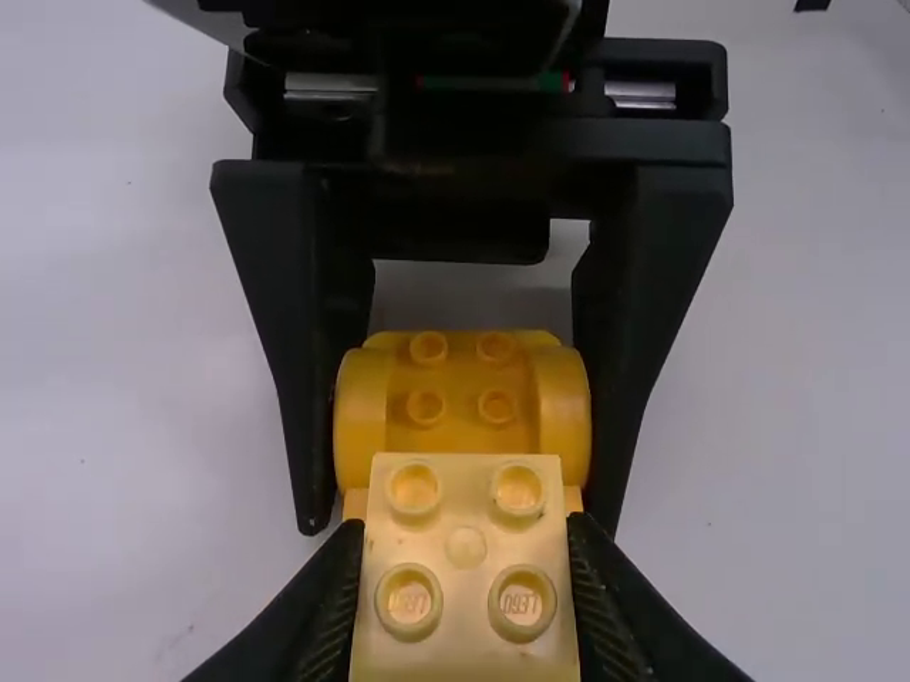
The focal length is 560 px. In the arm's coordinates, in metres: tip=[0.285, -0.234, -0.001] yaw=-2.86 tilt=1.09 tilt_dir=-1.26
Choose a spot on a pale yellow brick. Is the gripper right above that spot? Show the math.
Pale yellow brick: at (467, 569)
Where the gripper would land: (470, 547)
Gap right in the picture ≈ 0.000 m
Gap up in the picture ≈ -0.005 m
Picture right, in the arm's axes = (cos(yaw), sin(yaw)) = (cos(-2.86), sin(-2.86)) = (-0.961, -0.278)
Picture up, in the arm's axes = (-sin(yaw), cos(yaw)) = (0.278, -0.961)
Move = gap right × picture right + gap up × picture up = 0.000 × (-0.961, -0.278) + (-0.005) × (0.278, -0.961) = (-0.001, 0.005) m
Goal = tip + move = (0.285, -0.234) + (-0.001, 0.005) = (0.284, -0.229) m
Distance to move = √((-0.001)² + 0.005²) = 0.005 m
Lined up (within 0.02 m)? 0.005 < 0.02, so yes
